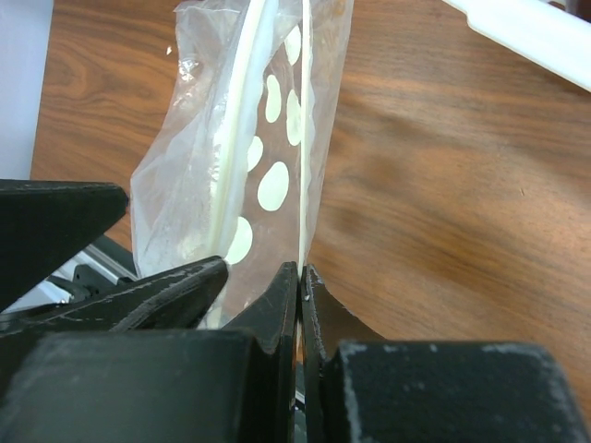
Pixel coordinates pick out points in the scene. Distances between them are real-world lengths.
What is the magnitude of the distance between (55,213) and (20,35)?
0.479 m

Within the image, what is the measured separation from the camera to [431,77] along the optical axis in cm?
24.2

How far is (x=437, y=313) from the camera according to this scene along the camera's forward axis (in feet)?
0.819

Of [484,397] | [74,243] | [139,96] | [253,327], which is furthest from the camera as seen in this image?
[139,96]

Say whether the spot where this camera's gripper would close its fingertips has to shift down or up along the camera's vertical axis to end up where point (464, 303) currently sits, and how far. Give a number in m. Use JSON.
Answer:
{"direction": "down", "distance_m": 0.033}

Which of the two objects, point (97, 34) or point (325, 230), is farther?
point (97, 34)

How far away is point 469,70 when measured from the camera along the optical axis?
0.756 ft

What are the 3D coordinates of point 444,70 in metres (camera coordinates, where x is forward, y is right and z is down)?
(0.238, 0.093, -0.103)

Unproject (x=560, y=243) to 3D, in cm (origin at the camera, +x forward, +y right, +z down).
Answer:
(21.3, 15.3, 0.9)

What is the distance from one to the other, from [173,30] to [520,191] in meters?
0.338

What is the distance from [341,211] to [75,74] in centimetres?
38.3

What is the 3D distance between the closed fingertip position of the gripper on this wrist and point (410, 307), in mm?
140

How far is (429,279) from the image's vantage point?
251 millimetres

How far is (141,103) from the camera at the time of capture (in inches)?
14.97

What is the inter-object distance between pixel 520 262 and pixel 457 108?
106 millimetres

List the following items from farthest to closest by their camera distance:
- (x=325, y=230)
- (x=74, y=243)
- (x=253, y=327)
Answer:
(x=325, y=230)
(x=74, y=243)
(x=253, y=327)

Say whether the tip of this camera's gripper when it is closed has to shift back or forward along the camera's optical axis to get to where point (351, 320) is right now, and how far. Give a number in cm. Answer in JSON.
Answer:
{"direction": "back", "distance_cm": 6.2}

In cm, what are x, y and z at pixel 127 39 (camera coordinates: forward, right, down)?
(38.5, -18.7, -20.2)

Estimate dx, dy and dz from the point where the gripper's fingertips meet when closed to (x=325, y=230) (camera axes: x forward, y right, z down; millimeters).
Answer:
(138, 19, -16)

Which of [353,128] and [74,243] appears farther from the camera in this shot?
[353,128]

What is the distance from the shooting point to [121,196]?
13.8 centimetres

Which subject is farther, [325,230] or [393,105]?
[325,230]

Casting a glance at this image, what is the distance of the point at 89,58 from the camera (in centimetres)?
41.9

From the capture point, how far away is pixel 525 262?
222mm

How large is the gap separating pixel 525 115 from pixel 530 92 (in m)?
0.014

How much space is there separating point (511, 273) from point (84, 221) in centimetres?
23.3

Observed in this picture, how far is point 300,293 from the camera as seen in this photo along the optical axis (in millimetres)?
113
